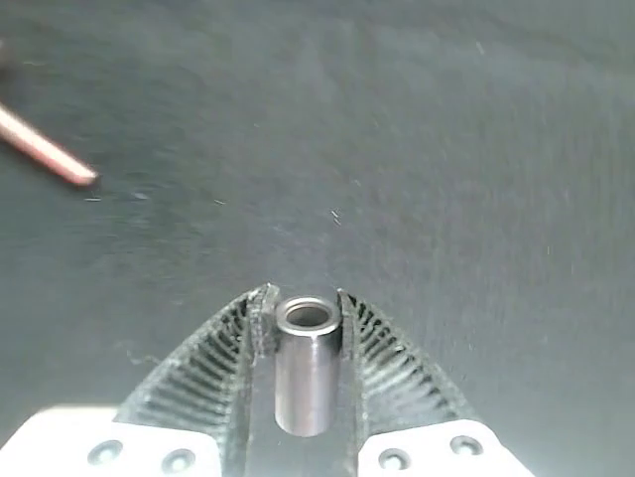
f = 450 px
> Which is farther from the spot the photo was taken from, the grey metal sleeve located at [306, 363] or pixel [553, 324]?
pixel [553, 324]
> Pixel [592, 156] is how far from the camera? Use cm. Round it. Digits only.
29
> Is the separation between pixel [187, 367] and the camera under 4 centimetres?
No
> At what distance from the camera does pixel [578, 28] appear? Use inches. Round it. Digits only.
11
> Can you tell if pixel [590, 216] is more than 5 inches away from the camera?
Yes
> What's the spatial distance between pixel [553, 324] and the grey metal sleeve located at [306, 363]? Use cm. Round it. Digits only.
23
